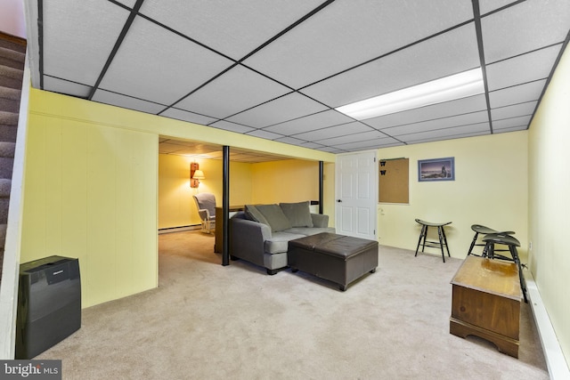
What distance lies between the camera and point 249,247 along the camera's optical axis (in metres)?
3.51

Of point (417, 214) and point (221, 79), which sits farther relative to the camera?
point (417, 214)

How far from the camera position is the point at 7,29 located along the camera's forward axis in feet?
7.85

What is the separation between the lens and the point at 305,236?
3695 millimetres

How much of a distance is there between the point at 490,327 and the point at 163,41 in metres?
3.01

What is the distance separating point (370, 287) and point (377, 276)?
393mm

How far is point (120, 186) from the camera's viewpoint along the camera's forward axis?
251cm

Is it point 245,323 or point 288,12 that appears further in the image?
point 245,323

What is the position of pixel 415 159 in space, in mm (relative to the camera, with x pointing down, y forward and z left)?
(-582, 4488, -2508)

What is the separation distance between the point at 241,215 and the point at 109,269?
1.86 m

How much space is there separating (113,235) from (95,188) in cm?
52

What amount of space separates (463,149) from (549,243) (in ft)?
7.79

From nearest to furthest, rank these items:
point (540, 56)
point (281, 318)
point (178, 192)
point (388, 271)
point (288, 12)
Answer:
point (288, 12)
point (540, 56)
point (281, 318)
point (388, 271)
point (178, 192)

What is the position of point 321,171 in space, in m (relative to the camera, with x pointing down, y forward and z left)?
(-0.44, 5.48, -0.85)

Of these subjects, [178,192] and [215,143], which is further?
[178,192]

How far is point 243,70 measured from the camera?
174 cm

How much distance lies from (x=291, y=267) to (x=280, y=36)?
2795 millimetres

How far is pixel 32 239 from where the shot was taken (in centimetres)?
203

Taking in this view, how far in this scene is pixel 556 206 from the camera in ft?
5.90

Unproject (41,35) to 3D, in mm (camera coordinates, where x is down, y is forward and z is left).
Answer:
(-879, 1324, 1381)

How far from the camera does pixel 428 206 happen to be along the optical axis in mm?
4320

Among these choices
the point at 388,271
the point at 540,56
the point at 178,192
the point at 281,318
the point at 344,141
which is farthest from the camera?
the point at 178,192

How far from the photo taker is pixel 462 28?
4.12 ft
